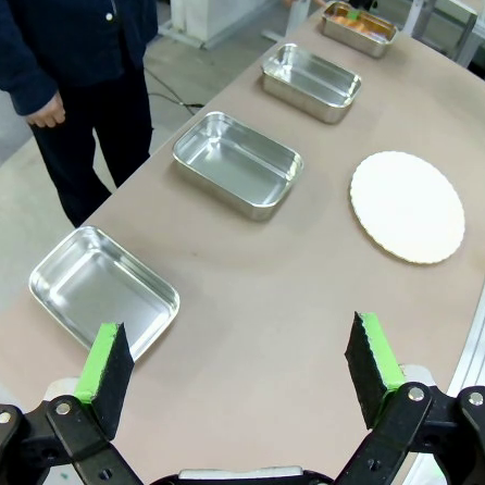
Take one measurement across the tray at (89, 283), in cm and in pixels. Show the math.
Real size ≈ 12.9 cm
Edges: (71, 333), (134, 257)
Size in the image = sqrt((134 - 71)^2 + (333 - 257)^2) = 99 px
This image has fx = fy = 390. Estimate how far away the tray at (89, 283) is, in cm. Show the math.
Distance = focal length * real size / size in the image = 390 * 12.9 / 99 = 50.8 cm
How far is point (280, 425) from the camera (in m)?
0.454
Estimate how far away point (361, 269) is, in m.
0.565
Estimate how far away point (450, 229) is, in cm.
58.8
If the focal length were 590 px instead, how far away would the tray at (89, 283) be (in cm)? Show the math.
Distance = focal length * real size / size in the image = 590 * 12.9 / 99 = 76.9 cm
